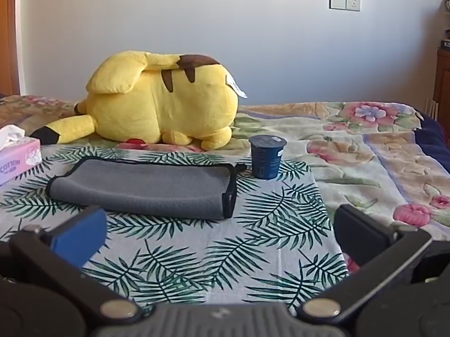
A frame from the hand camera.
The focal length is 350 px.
Q: Quick one: is the cup under 0.8 inches wide?
(a) Yes
(b) No
A: b
Q: how long is the thing, the cup
(a) 3.1 inches
(b) 2.0 inches
A: a
Q: Let me know the depth of the towel.
(a) 33.6 inches
(b) 20.4 inches
A: b
